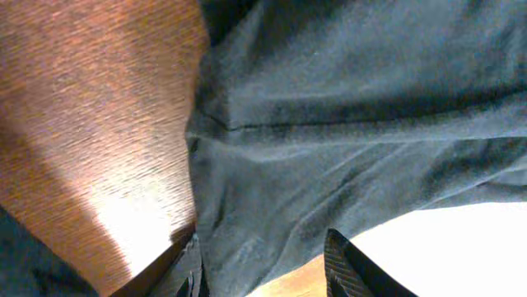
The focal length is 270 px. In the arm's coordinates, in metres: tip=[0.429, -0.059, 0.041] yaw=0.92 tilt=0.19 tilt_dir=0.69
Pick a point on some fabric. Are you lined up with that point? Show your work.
Fabric: at (357, 127)
Going straight down, the gripper lands at: (245, 169)
Offset right in the image ≈ 0.056 m
Offset up in the image ≈ 0.022 m
Image right, in the arm's axes = (cos(yaw), sin(yaw)) = (cos(0.92), sin(0.92)) = (0.606, 0.796)
Image up, in the arm's axes = (-sin(yaw), cos(yaw)) = (-0.796, 0.606)
Move = offset right × image right + offset up × image up = 0.056 × (0.606, 0.796) + 0.022 × (-0.796, 0.606) = (0.016, 0.058) m
Goal = tip + move = (0.429, -0.059) + (0.016, 0.058) = (0.445, -0.001) m
Distance to move = √(0.016² + 0.058²) = 0.060 m
Lined up (within 0.02 m)? 0.060 ≥ 0.02, so no
